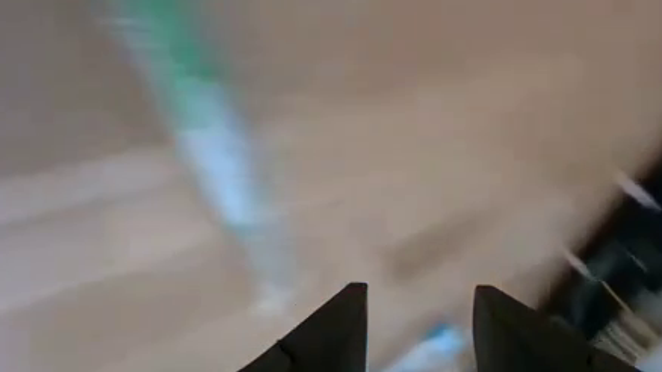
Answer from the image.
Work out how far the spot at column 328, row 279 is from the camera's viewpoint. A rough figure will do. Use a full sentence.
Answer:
The range from the camera to the spot at column 328, row 279 is 0.23 m.
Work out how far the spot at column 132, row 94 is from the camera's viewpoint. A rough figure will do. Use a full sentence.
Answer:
The range from the camera to the spot at column 132, row 94 is 0.11 m.
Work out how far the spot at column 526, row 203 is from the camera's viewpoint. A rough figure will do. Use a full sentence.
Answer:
The range from the camera to the spot at column 526, row 203 is 0.30 m.
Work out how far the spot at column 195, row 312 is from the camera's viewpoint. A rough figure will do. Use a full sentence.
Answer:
The range from the camera to the spot at column 195, row 312 is 0.18 m.
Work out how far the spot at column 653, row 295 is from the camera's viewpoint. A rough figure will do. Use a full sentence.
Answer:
The range from the camera to the spot at column 653, row 295 is 0.44 m.
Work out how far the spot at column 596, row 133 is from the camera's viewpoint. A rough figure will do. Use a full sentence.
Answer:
The range from the camera to the spot at column 596, row 133 is 0.29 m.
